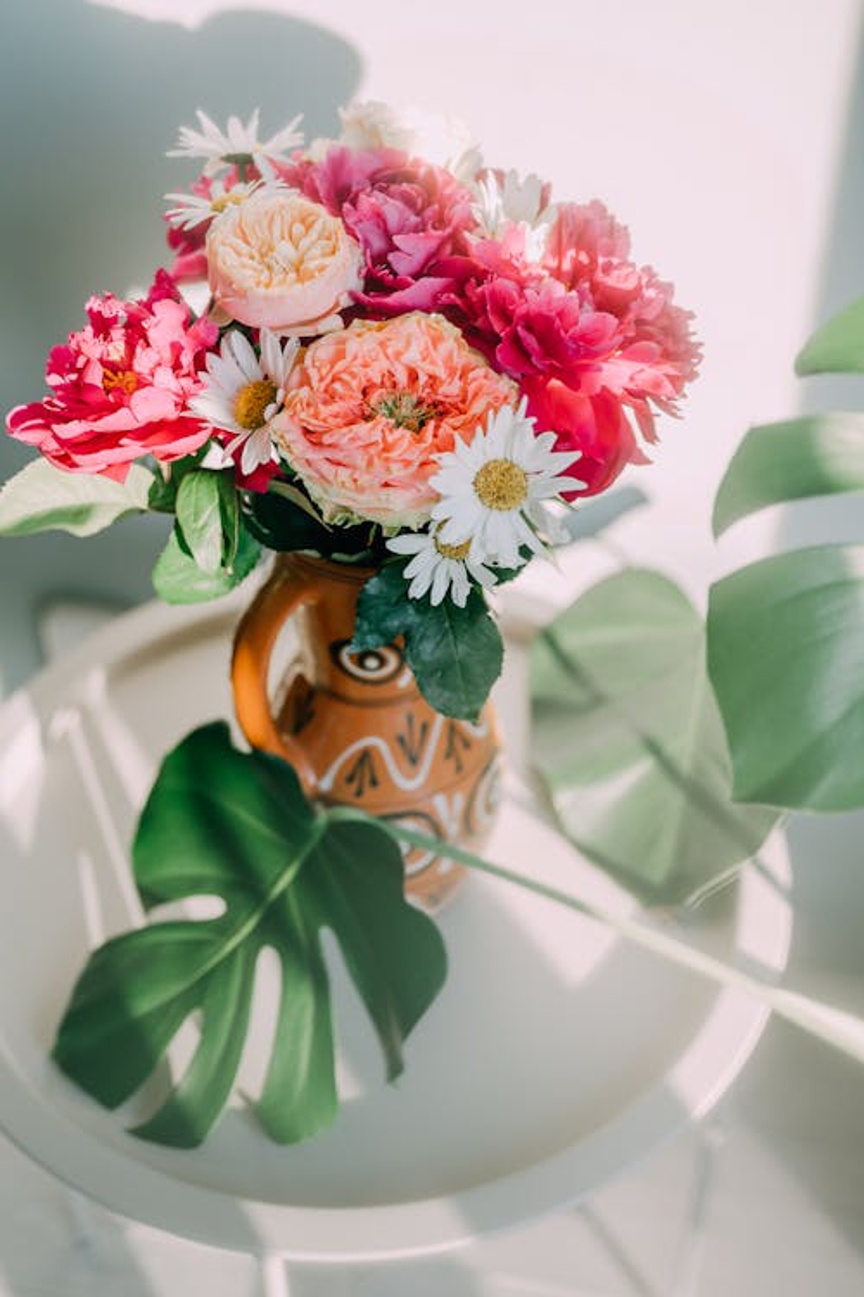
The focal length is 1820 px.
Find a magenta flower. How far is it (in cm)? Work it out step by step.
Location: (121, 385)
Opposite edges: (50, 461), (189, 311)
Span in the image = √((189 − 50)² + (461 − 311)²) = 205 px
Physical span ≈ 9.1 cm
Distance from the camera = focal length × physical span / span in the image = 1820 × 9.1 / 205 = 80.8 cm
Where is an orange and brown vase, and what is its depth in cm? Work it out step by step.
Location: (363, 721)
Opposite edges: (260, 589), (474, 848)
Span in the image = √((474 − 260)² + (848 − 589)²) = 336 px
Physical span ≈ 18.8 cm
Distance from the camera = focal length × physical span / span in the image = 1820 × 18.8 / 336 = 101.8 cm
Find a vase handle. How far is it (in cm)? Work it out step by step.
Location: (258, 667)
Opposite edges: (277, 563), (306, 795)
Span in the image = √((306 − 277)² + (795 − 563)²) = 234 px
Physical span ≈ 12.4 cm
Distance from the camera = focal length × physical span / span in the image = 1820 × 12.4 / 234 = 96.4 cm
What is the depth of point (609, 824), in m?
1.027
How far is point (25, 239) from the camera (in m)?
1.156
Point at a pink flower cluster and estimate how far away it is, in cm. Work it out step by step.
Location: (520, 301)
Opposite edges: (299, 159), (673, 404)
Span in the image = √((673 − 299)² + (404 − 159)²) = 447 px
Physical span ≈ 20.3 cm
Distance from the camera = focal length × physical span / span in the image = 1820 × 20.3 / 447 = 82.7 cm
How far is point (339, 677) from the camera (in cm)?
99.7
